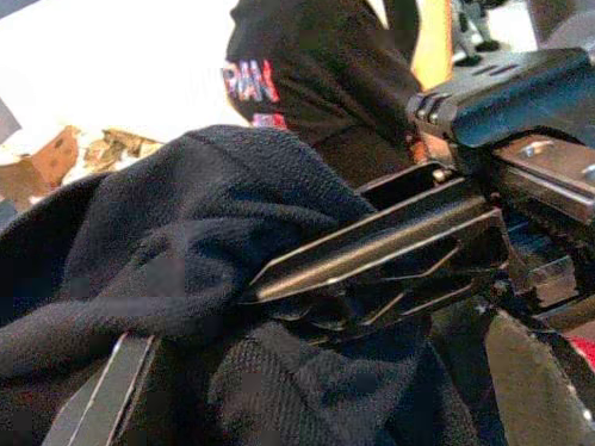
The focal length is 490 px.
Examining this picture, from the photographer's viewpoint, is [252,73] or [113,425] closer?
[113,425]

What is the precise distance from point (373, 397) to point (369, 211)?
0.040m

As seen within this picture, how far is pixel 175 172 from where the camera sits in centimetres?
11.2

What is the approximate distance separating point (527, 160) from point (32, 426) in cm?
10.8

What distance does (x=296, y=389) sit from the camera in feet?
0.286

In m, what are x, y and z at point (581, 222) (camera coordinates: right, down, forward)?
(0.045, 0.000, 0.077)

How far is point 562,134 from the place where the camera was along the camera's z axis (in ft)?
0.319

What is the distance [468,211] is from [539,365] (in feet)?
0.105

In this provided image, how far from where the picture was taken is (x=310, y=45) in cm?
77.7

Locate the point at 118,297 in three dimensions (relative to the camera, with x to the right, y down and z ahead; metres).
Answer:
(-0.036, 0.015, 0.097)

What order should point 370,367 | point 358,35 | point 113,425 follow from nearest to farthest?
point 113,425, point 370,367, point 358,35

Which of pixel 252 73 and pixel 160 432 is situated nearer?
pixel 160 432

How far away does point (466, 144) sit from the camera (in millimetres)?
102

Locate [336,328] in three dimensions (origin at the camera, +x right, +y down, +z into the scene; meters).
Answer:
(0.008, 0.023, 0.103)

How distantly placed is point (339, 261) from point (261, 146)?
3.1 centimetres

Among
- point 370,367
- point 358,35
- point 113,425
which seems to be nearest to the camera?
point 113,425

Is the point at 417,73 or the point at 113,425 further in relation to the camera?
the point at 417,73

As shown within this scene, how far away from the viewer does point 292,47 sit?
78.3 cm

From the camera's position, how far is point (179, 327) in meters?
0.090

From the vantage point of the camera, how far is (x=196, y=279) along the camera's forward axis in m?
0.095

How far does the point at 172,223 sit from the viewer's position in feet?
0.348

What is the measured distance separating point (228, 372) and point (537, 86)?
3.22 inches
